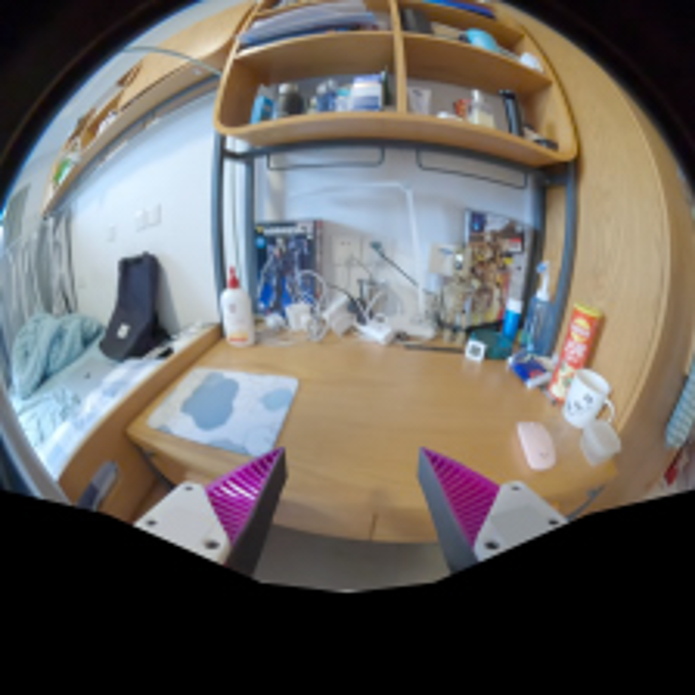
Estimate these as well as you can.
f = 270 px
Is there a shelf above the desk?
Yes, a wooden shelf unit is above the desk.
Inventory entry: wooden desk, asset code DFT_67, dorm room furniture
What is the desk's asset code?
DFT_67
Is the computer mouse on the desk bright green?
No, the mouse on the desk is pale pink.
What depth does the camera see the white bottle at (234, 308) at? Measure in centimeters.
roughly 62.1 centimeters
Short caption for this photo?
Wooden desk beside a bed
